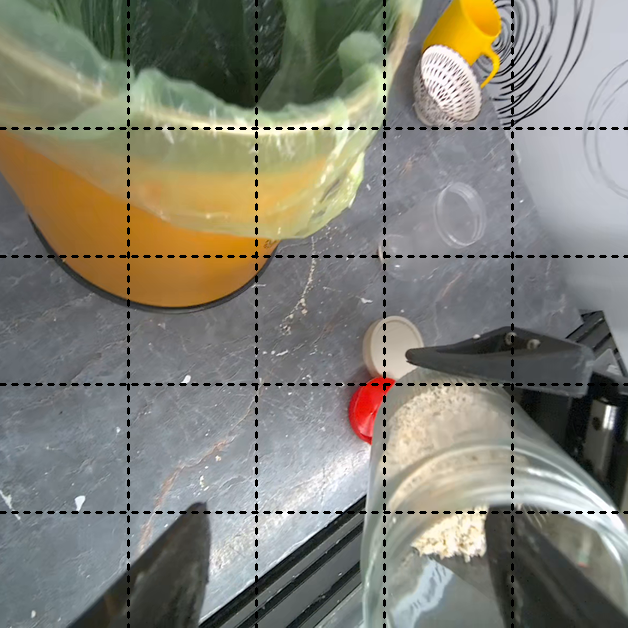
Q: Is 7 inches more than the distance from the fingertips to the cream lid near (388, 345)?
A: No.
